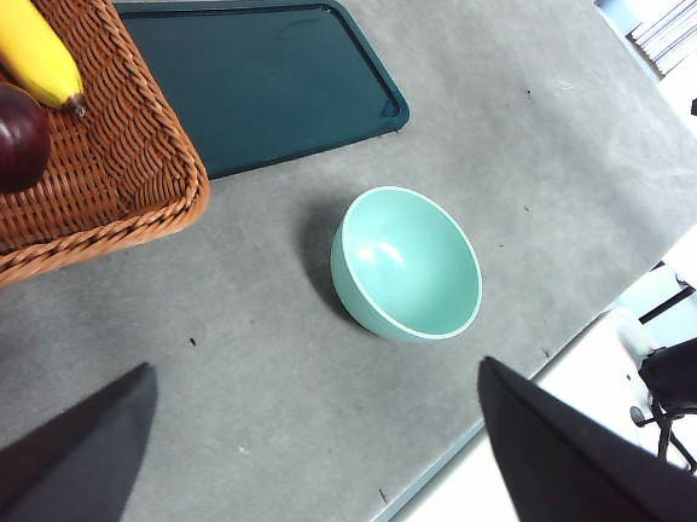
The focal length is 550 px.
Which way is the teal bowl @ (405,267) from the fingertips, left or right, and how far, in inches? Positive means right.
2.7
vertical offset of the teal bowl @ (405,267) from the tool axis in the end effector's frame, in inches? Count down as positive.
4.2
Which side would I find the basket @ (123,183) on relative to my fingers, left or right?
left
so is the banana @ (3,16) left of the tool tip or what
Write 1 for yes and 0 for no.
1
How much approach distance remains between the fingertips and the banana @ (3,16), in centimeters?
25.0
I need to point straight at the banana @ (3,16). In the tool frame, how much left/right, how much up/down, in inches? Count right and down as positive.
-7.5, -3.3
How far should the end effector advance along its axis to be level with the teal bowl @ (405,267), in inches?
12.3
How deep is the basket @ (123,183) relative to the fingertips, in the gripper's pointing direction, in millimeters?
242
